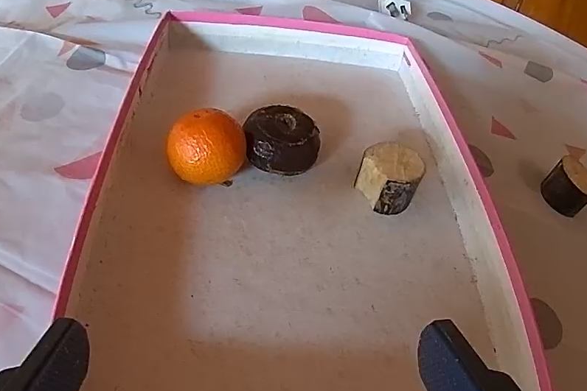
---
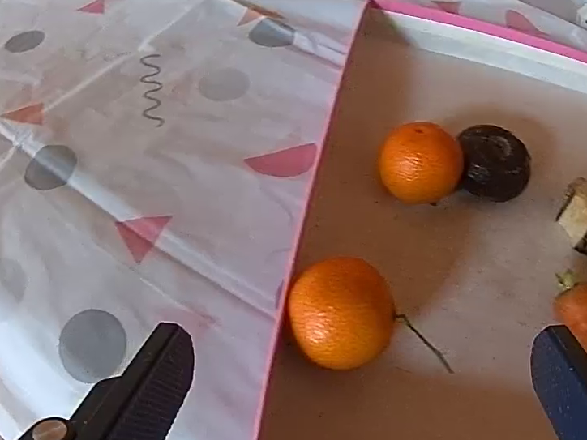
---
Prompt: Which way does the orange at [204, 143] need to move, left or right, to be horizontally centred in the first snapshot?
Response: Right

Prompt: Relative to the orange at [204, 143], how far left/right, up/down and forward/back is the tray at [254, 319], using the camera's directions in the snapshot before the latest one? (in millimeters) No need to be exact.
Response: Right by 23 millimeters, down by 75 millimeters and back by 26 millimeters

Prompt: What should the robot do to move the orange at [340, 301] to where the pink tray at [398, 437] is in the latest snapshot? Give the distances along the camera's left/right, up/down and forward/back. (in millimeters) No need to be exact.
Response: Right by 20 millimeters, down by 54 millimeters and forward by 7 millimeters

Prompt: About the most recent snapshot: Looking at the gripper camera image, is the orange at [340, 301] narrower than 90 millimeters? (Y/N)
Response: Y

